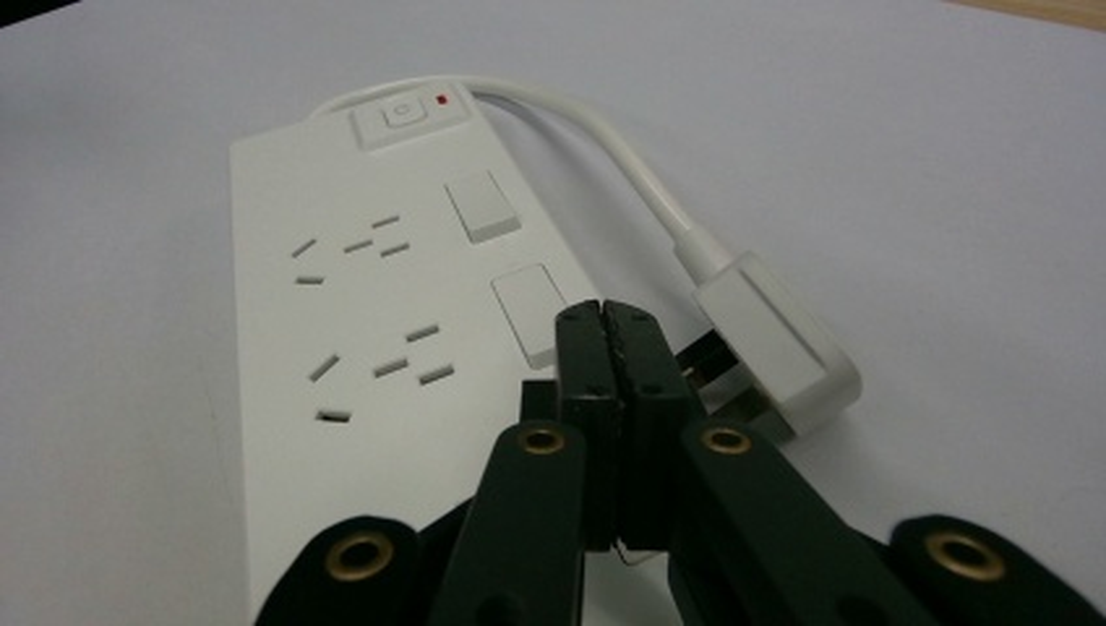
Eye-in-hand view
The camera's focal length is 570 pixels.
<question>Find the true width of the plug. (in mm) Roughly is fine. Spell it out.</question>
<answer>sixteen millimetres</answer>
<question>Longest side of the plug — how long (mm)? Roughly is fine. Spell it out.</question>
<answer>fifty-four millimetres</answer>
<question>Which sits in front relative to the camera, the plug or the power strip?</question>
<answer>the plug</answer>
